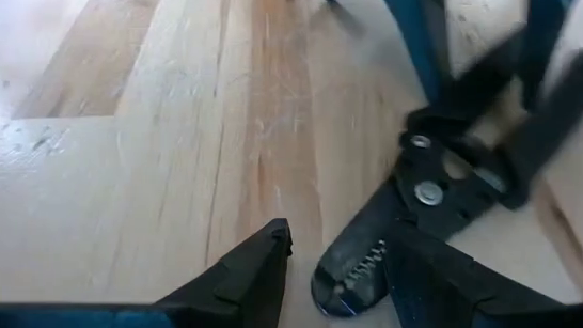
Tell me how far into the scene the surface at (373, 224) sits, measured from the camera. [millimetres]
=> Approximately 109 mm.
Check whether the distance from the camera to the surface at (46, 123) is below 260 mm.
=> yes
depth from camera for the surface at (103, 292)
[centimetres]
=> It's roughly 11.0 cm from the lens.
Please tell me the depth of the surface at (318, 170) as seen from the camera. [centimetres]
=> About 13.2 cm.
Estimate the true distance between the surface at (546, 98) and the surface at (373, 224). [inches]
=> I get 3.8 in.
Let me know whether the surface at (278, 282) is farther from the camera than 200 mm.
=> no
